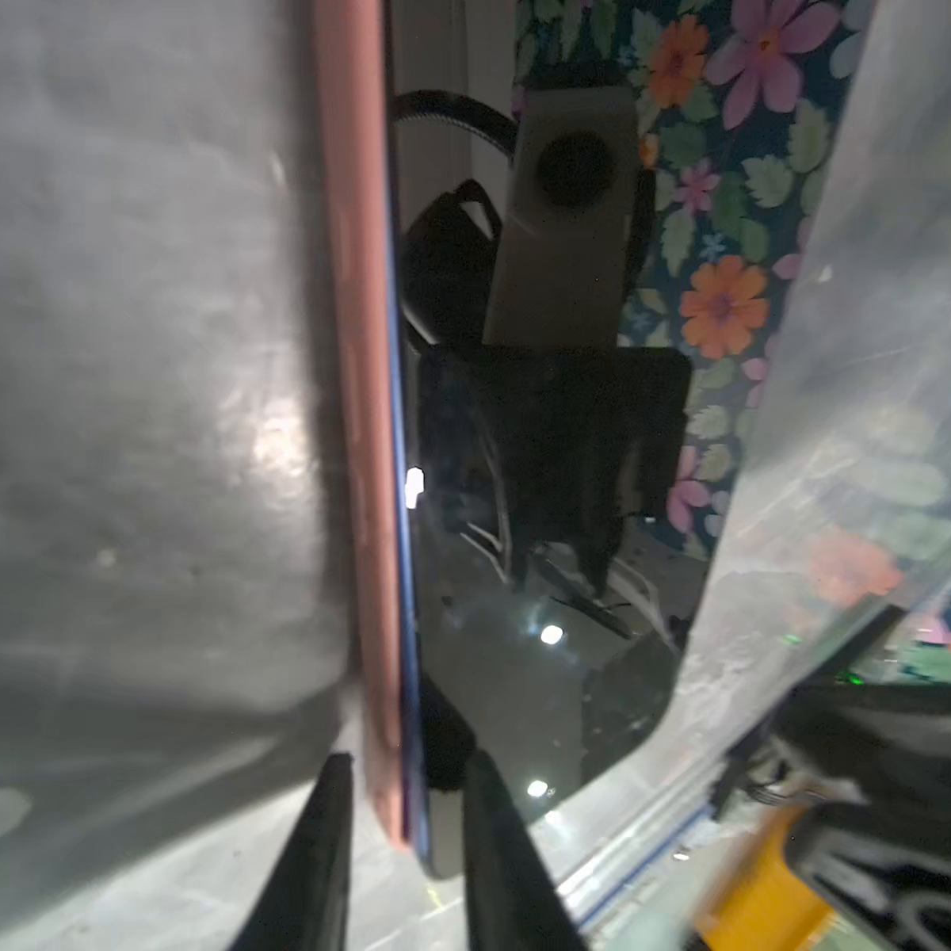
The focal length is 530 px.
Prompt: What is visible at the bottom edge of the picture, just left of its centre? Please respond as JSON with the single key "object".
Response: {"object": "two dark gripper fingers"}

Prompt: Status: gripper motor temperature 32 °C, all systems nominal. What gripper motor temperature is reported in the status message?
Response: The reported gripper motor temperature is 32 °C.

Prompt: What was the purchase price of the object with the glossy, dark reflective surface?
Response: The photo cannot show that.

Prompt: to reach the point at [874, 370] the gripper should move how much each direction in its frame
(in meters)
Response: Relative to the gripper's fingertips, the point at [874, 370] is positioned 0.143 metres right, 0.044 metres up and 0.094 metres forward.

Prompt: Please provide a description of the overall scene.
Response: A thin object with a pinkish edge and a glossy dark face stands against a shiny grey surface, near a pair of dark gripper fingers. The glossy face reflects dark equipment, bright points of light and a floral pattern. A blurry yellow and black object appears in the lower right corner.

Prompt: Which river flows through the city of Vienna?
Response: The Danube flows through Vienna.

Prompt: How far into the scene is the salmon phone case at [359, 330], counting from the camera in meters?
Response: The salmon phone case at [359, 330] appears at a camera distance of 0.058 metres.

